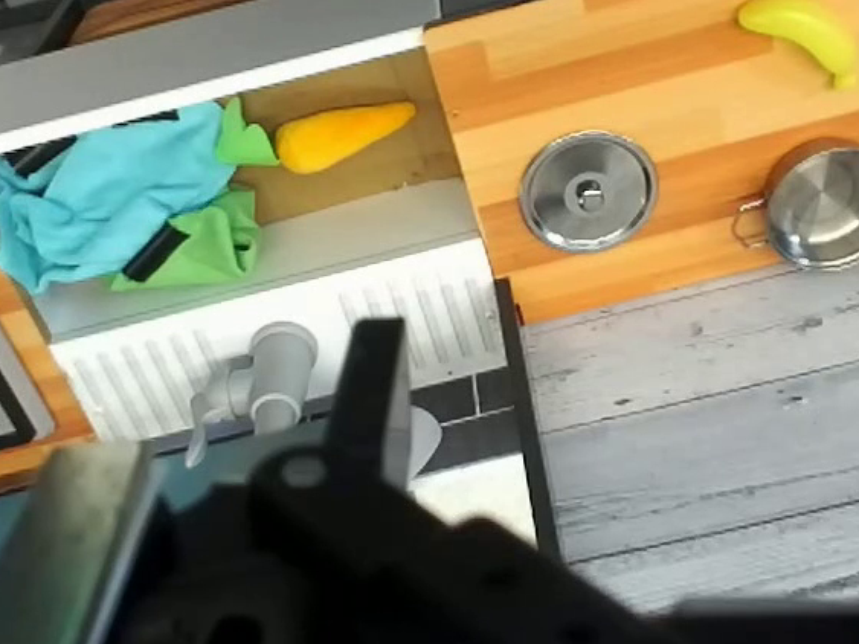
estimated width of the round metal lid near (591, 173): 0.097 m.
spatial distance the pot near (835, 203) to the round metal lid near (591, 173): 0.186 m.
